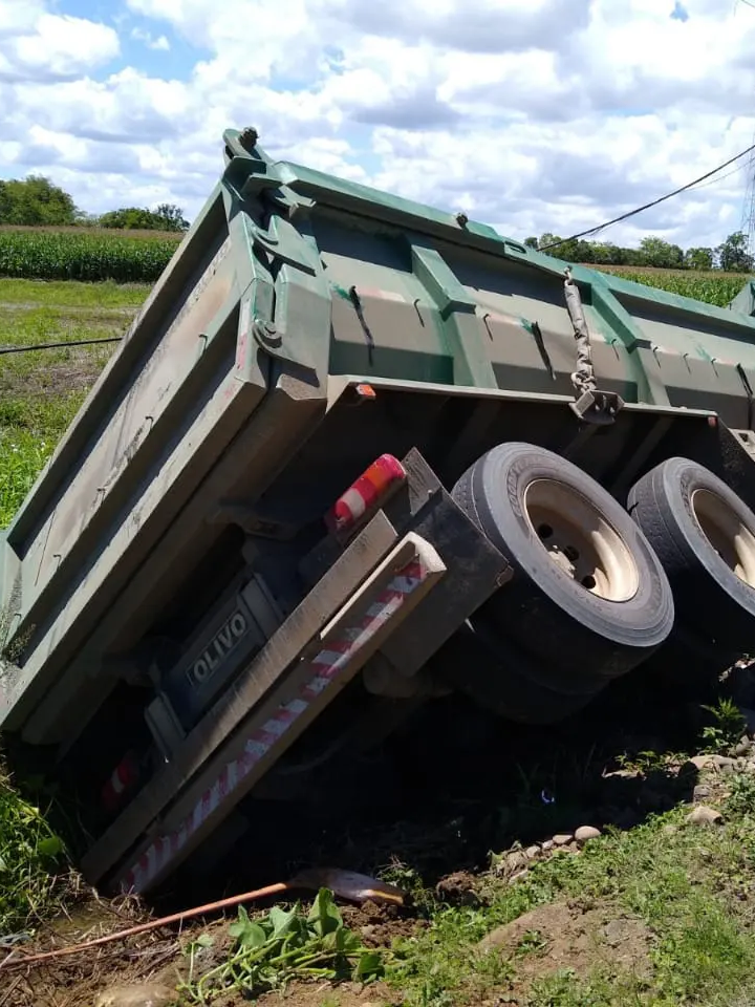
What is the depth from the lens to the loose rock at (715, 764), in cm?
468.0
